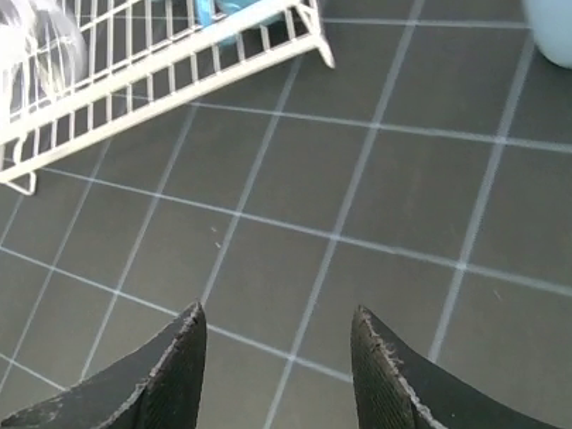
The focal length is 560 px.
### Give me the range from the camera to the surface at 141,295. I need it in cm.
Approx. 53.9 cm.

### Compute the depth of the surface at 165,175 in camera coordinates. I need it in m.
Approx. 0.585 m.

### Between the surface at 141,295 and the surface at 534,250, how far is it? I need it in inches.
Approx. 14.0 in.

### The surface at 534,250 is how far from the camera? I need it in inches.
Approx. 15.8 in.

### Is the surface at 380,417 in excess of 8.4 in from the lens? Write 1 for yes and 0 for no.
0

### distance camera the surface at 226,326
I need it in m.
Approx. 0.486 m.

